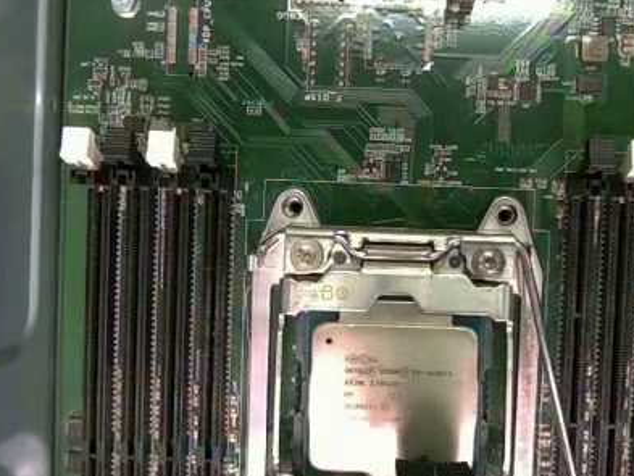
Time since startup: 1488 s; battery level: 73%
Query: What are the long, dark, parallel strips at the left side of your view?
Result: They are memory module slots.
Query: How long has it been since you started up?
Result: 1488 s
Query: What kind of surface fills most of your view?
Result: A green circuit board
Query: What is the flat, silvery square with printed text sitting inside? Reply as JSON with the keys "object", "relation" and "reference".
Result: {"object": "processor", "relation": "in", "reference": "metal socket frame"}
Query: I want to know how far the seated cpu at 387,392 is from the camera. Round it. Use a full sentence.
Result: In this image, the depth of the seated cpu at 387,392 is roughly 16 centimeters.
